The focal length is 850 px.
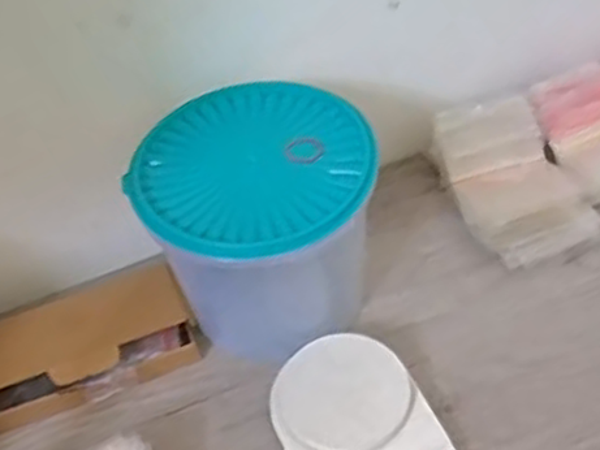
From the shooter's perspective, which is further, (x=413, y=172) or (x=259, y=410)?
(x=413, y=172)

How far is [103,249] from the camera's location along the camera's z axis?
872mm

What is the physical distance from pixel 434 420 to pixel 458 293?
0.497 feet

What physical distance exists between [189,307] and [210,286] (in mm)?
33

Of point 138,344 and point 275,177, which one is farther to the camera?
point 138,344

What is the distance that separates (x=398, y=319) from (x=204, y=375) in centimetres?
19.3

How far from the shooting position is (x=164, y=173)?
2.393 feet

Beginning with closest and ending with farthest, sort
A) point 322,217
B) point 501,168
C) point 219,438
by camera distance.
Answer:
point 322,217 → point 219,438 → point 501,168

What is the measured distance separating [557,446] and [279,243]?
305 mm

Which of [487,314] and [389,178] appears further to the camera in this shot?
[389,178]

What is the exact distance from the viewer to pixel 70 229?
2.773ft

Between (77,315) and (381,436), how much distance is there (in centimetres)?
31.8

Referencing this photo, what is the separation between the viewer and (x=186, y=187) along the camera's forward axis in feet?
2.355

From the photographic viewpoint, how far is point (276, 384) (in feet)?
2.535

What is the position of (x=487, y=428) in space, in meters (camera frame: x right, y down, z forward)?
(0.165, 0.180, 0.754)

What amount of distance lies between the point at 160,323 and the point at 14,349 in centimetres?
13.7

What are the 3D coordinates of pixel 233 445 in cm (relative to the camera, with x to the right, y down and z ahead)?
(-5.9, 19.7, 76.1)

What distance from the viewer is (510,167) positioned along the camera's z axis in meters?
0.915

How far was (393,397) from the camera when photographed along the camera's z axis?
2.427 ft

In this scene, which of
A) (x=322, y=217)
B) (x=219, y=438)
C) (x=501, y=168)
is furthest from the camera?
(x=501, y=168)

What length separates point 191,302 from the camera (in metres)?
0.805

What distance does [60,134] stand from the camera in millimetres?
769

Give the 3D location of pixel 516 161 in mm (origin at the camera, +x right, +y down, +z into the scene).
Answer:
(233, -68, 923)
